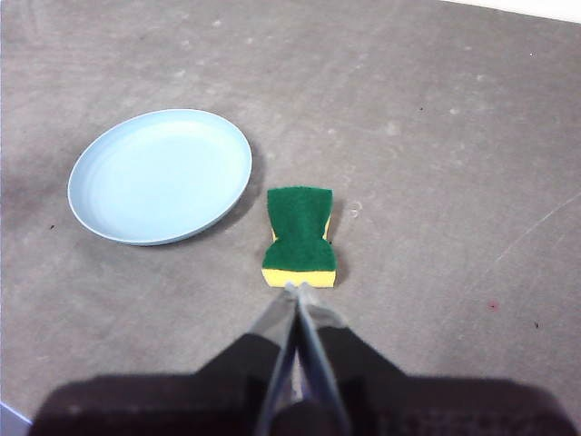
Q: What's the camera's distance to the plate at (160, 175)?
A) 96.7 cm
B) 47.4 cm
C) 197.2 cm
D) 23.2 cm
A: B
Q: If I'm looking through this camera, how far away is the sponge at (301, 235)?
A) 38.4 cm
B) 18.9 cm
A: A
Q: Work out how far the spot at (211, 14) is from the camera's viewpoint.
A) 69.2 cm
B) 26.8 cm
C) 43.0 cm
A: A
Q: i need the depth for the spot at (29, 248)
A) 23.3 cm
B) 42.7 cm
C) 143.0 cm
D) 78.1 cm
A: B
